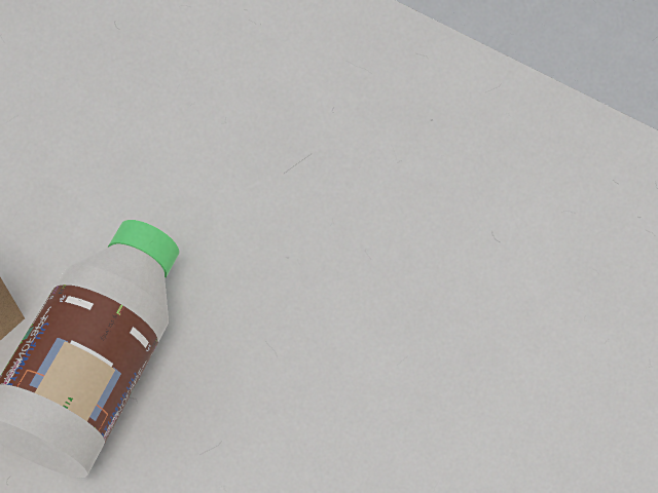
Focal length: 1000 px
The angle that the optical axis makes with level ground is 59°.
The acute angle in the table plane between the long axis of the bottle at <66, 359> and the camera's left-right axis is 68°.
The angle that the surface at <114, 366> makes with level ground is 54°.
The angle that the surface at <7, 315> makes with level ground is 90°.
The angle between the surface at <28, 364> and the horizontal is 21°.
